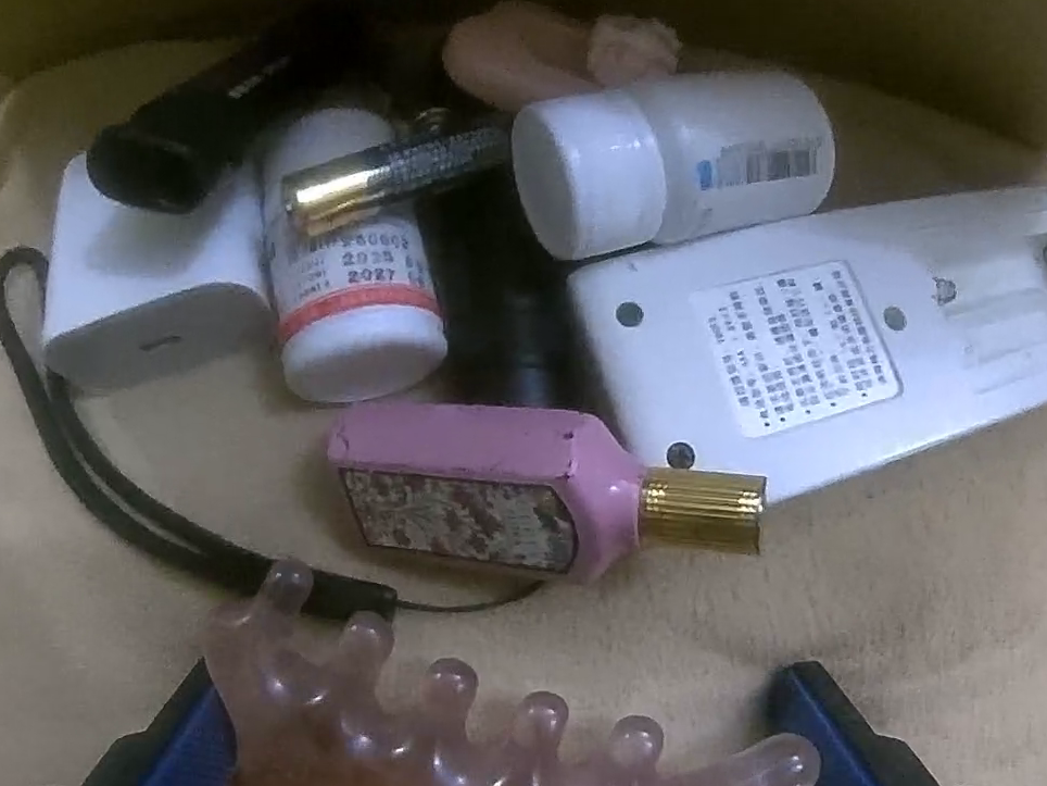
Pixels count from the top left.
Scanning this photo from top to bottom, which do you reach first, the pink perfume bottle near (511, 487) or the white pill bottle near (354, 296)?
the white pill bottle
If I want to set a napkin beside the white charger block near (149, 296) on the side facing the white pill bottle near (354, 296), which side of the white charger block near (149, 296) is that in the image, left or right?
right
If this photo were rotated 90 degrees clockwise, would the white pill bottle near (354, 296) end up nearer the bottom or top?
top
If a plate must go to the left of both the white charger block near (149, 296) and the pink perfume bottle near (511, 487) in the image, which one must it go beside, the white charger block near (149, 296) or the pink perfume bottle near (511, 487)?
the white charger block
Sorting by position in the frame with the lowest in the image listed first, which of the pink perfume bottle near (511, 487) or the white pill bottle near (354, 296) comes first?
the pink perfume bottle
